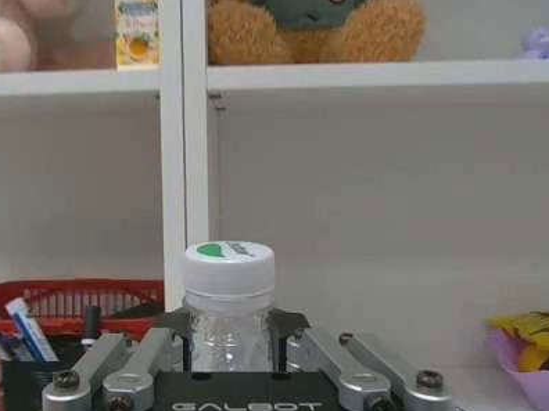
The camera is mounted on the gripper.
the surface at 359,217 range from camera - 69.7 cm
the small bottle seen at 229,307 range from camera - 18.6 cm
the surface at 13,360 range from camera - 41.6 cm
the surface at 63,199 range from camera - 66.7 cm
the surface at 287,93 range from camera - 48.2 cm
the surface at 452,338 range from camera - 72.0 cm
